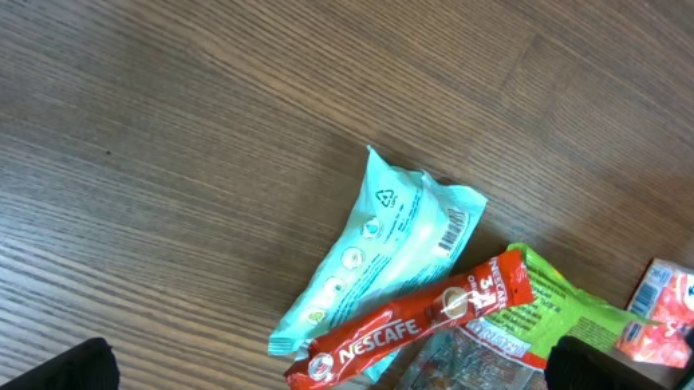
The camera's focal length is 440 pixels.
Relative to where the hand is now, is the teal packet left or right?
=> right
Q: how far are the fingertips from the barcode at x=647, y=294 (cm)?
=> 33.1 cm
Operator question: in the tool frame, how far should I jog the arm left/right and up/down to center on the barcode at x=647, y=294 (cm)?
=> 23.7 cm to the right; 12.9 cm down
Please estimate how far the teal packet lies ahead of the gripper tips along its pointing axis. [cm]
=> 13.0 cm
